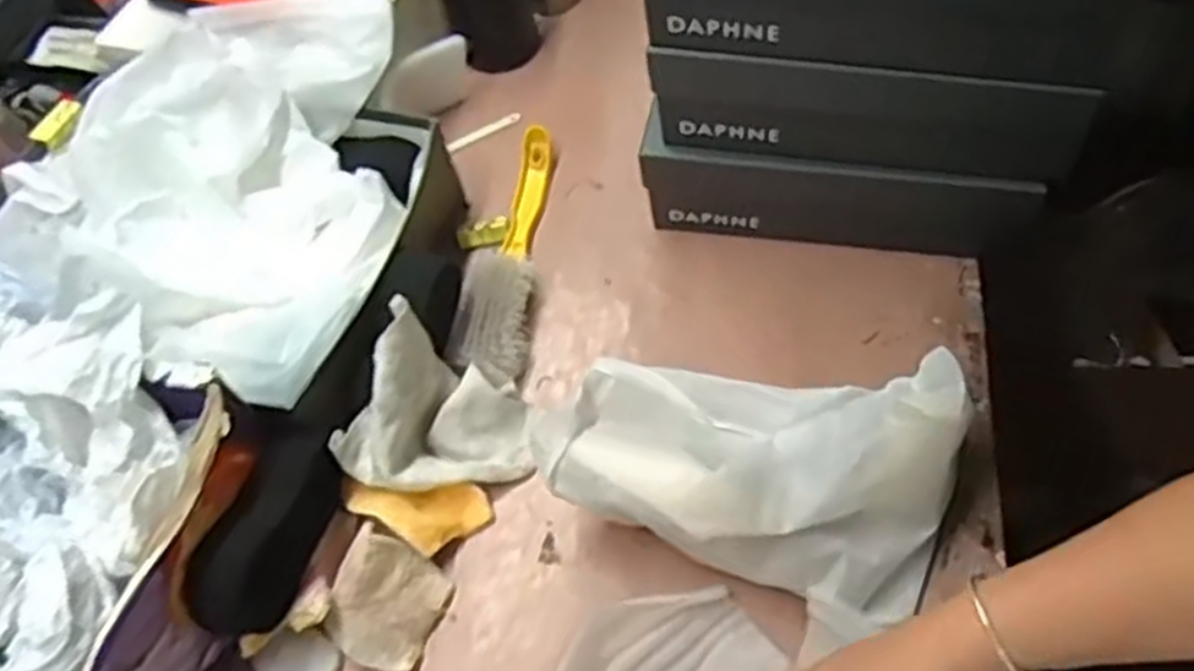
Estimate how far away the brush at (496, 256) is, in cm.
75.4
